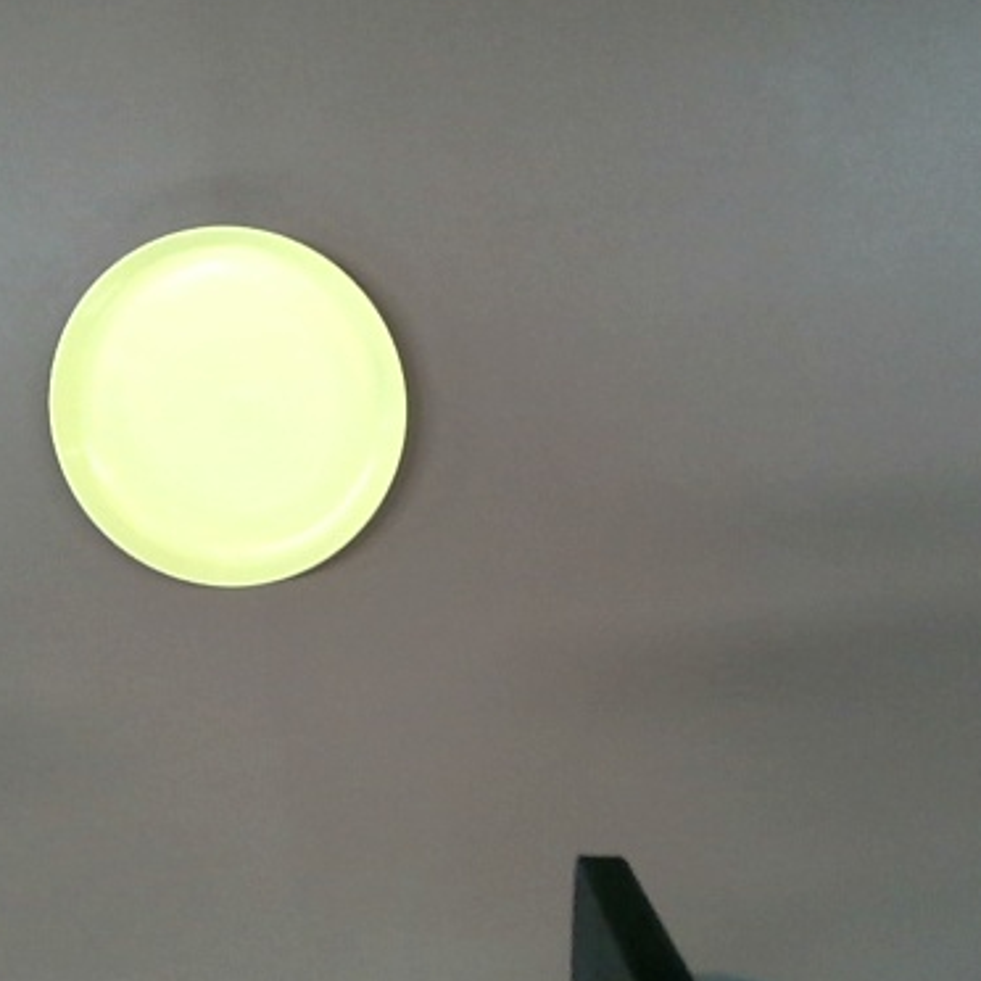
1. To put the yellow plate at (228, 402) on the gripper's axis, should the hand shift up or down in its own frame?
up
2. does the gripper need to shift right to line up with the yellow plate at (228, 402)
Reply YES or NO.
NO
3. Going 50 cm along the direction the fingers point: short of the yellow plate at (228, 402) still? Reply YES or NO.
NO
